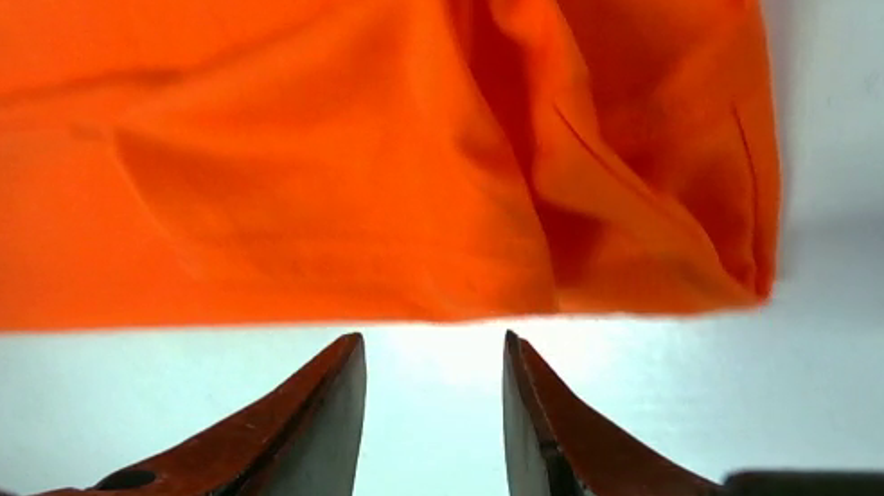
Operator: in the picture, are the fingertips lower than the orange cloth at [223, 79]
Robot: yes
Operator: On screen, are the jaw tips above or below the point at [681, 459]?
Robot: above
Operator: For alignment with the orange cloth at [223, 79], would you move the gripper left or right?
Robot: left
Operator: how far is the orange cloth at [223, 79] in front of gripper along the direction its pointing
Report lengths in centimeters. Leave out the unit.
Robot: 9.6
